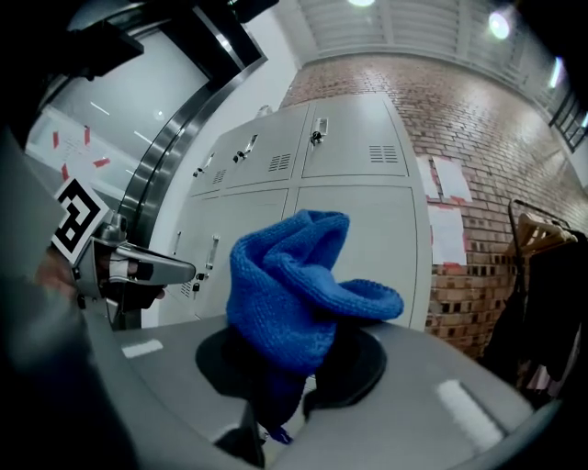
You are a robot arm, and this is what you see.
the cloth at (299, 295) z-depth:
2.6 in
measured depth of the point at (239, 226):
15.1 in
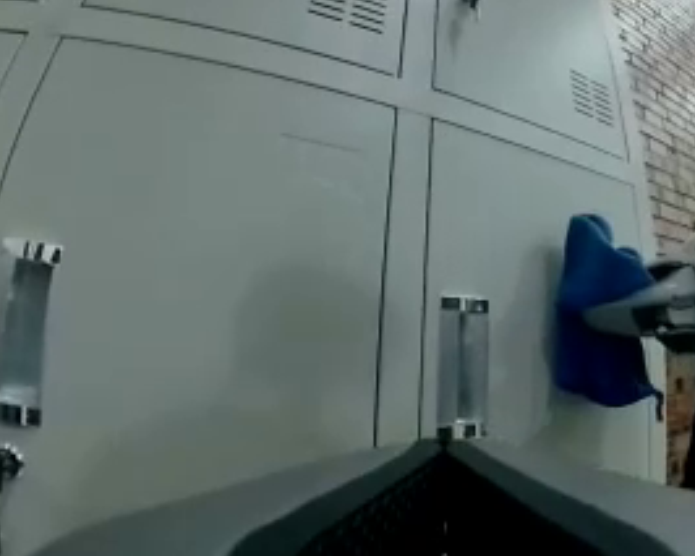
the cloth at (586, 267) z-depth:
10.6 in
measured depth of the point at (267, 246):
10.3 in
